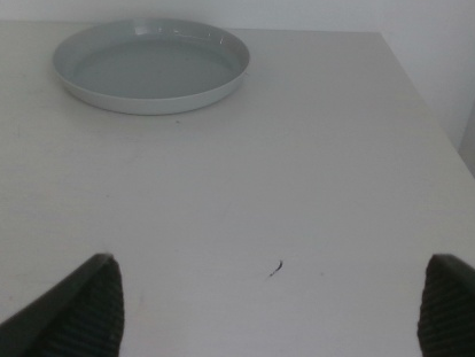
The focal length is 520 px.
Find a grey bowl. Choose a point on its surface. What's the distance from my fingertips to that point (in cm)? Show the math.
Where the fingertips would meet: at (276, 287), depth ≈ 11.9 cm
Grey bowl: at (141, 66), depth ≈ 52.3 cm
Forward = object depth - fingertip depth = 52.3 - 11.9 = 40.4 cm
Right of the fingertips ≈ -11.4 cm
Down from the fingertips ≈ -11.5 cm
Distance = √(forward² + right² + down²) = √(40.4² + (-11.4)² + (-11.5)²) = 43.5 cm
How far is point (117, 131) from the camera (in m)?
0.426
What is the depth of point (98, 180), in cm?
37.2
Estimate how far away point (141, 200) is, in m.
0.357
